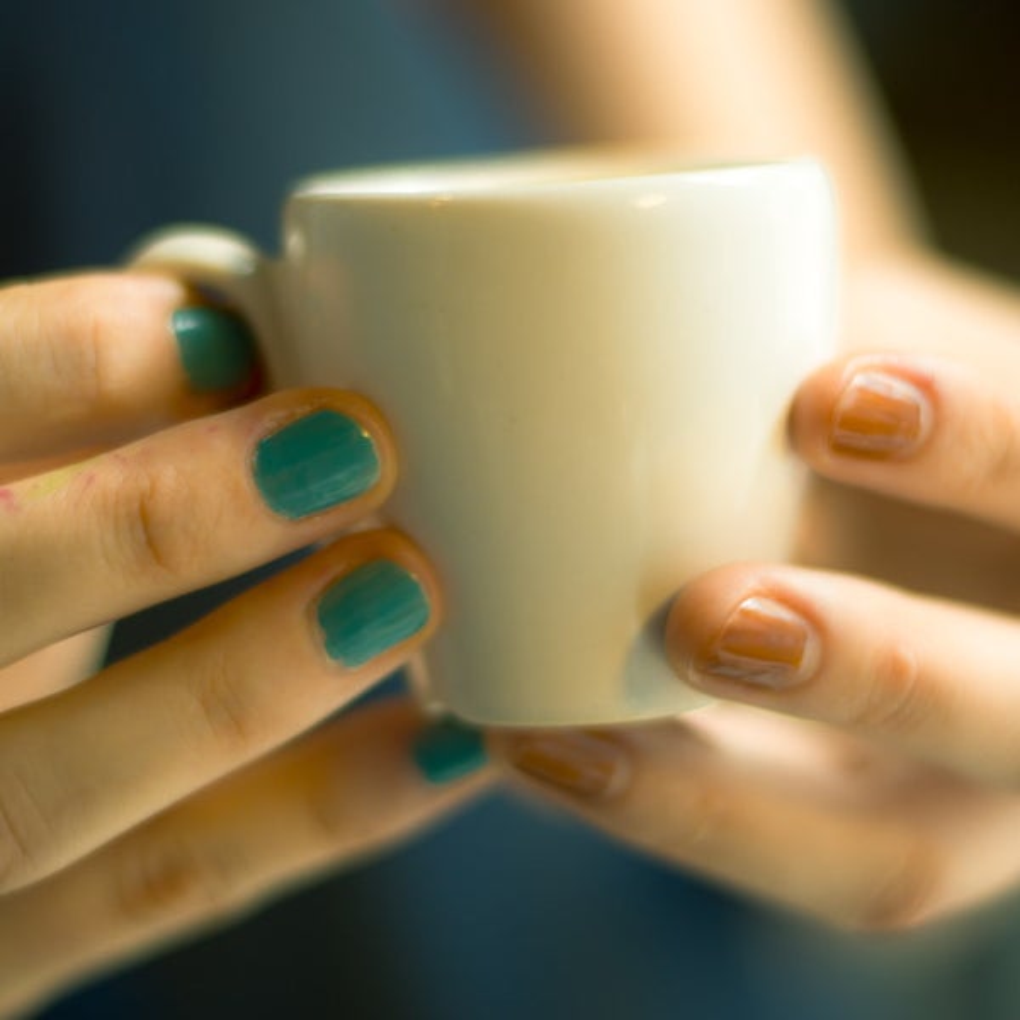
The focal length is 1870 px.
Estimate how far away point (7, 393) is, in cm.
19.4
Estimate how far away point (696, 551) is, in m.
0.20
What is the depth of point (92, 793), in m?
0.20
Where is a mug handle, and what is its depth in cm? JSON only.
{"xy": [223, 279], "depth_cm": 20.6}
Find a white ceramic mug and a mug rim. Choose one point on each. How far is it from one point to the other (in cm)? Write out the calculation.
White ceramic mug: pixel (556, 393), depth: about 18.6 cm
Mug rim: pixel (526, 174), depth: about 25.4 cm
Difference in the image plane: about 3.4 cm
Depth difference = 25.4 - 18.6 = 6.8 cm
Total distance = sqrt(difference in the image plane^2 + depth difference^2) = sqrt(3.4^2 + 6.8^2) = 7.6 cm
